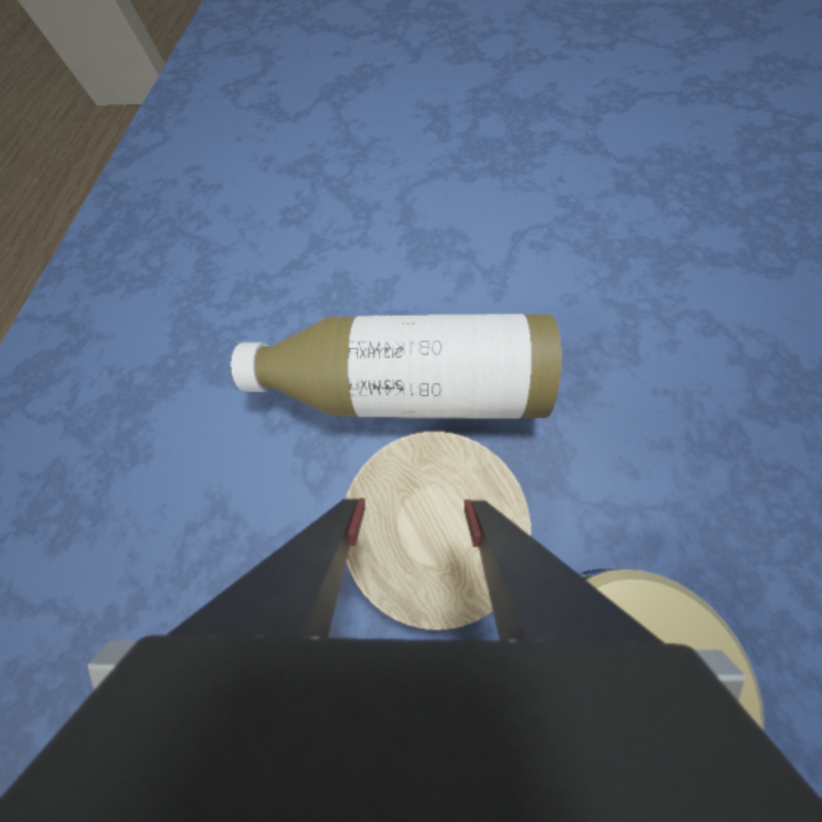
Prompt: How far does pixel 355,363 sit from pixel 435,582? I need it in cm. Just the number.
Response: 12

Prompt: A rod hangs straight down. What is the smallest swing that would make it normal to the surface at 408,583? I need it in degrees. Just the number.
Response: 39

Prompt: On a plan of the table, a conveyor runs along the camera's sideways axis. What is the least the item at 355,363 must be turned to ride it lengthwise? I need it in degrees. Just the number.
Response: 2

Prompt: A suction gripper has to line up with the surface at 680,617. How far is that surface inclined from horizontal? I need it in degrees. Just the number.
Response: 0

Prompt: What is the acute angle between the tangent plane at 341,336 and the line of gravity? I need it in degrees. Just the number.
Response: 85

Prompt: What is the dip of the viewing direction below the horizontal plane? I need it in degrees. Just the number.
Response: 67

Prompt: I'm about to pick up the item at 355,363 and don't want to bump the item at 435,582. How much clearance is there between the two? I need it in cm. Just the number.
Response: 1

